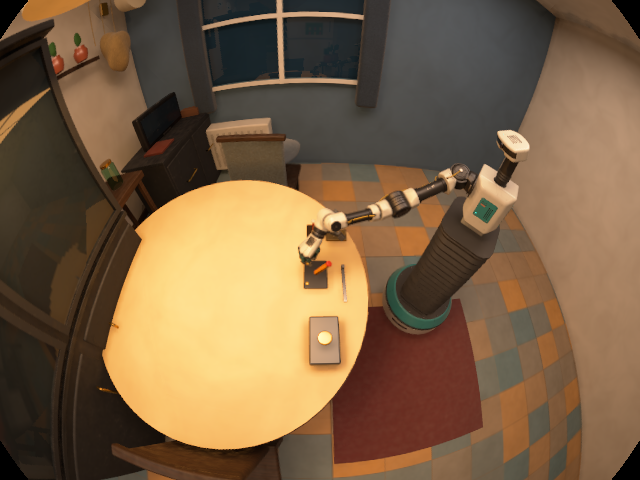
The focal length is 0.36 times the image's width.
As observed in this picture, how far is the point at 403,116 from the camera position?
2.322 meters

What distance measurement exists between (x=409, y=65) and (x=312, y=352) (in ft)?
8.849

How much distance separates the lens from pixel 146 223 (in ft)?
4.050

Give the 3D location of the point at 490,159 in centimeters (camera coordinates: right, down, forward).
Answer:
(264.4, -124.8, 268.2)

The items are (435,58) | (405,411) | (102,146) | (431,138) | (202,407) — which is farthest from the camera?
(431,138)

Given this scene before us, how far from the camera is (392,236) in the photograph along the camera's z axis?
7.105 feet

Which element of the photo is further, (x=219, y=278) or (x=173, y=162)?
(x=173, y=162)

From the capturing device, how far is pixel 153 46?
1.357m

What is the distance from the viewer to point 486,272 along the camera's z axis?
191.5 cm

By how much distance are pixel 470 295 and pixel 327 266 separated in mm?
1635

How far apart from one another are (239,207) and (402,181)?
84.91 inches

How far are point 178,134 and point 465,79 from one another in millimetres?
3198

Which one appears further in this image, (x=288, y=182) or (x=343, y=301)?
(x=288, y=182)

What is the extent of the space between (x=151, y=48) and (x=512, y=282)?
15.639 feet

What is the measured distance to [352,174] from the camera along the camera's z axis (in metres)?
2.753

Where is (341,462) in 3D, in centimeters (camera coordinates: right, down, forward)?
(14.3, 147.6, 99.0)

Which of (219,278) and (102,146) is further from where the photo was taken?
(102,146)

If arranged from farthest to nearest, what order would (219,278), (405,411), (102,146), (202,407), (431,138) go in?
(431,138) → (102,146) → (405,411) → (219,278) → (202,407)

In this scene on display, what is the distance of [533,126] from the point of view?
1.869 m

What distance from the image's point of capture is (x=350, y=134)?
8.380 feet

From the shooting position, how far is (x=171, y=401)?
646 mm

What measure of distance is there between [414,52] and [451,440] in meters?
3.525

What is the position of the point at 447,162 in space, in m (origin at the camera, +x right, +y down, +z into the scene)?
(1.851, -1.125, 2.817)
